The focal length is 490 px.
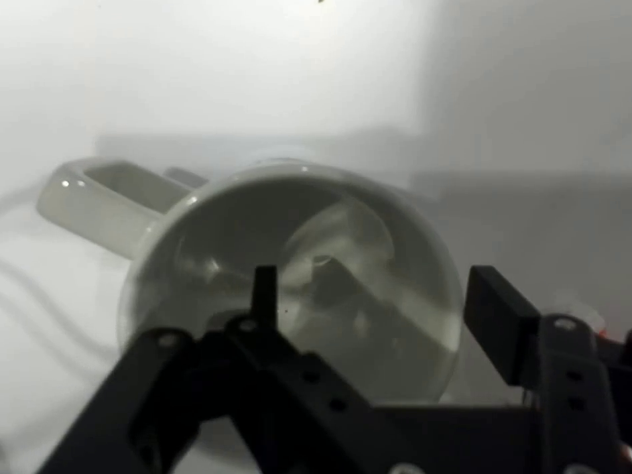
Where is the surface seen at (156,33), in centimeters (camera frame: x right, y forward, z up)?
(-6.2, 18.8, 8.0)

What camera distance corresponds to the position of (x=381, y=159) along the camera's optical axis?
8.40 inches

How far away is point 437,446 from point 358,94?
0.152 m

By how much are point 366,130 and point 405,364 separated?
100mm

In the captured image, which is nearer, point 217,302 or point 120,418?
point 120,418

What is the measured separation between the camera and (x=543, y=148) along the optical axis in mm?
221

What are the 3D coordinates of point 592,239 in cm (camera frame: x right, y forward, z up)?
(12.6, 23.6, -0.1)

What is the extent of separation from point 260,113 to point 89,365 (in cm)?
14.1

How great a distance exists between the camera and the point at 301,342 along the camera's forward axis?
21.3 centimetres

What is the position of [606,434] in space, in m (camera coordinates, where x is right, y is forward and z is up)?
(0.046, 0.081, -0.031)

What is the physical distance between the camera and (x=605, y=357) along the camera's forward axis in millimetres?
121

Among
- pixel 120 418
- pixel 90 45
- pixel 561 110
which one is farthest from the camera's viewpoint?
pixel 561 110

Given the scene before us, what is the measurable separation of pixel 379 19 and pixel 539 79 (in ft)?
0.236

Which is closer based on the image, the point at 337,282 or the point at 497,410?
the point at 497,410

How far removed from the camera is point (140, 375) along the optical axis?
0.326 feet

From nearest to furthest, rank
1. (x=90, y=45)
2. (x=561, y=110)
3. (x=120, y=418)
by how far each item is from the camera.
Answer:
(x=120, y=418) < (x=90, y=45) < (x=561, y=110)

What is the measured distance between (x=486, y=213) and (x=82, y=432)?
19.0 centimetres

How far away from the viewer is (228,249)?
0.207 meters

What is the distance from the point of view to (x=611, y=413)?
9.0cm

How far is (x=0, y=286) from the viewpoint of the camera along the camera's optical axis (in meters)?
0.209

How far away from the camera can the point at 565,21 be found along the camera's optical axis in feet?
0.677

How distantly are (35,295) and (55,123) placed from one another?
7.8 cm

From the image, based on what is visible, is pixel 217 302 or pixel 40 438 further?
pixel 40 438
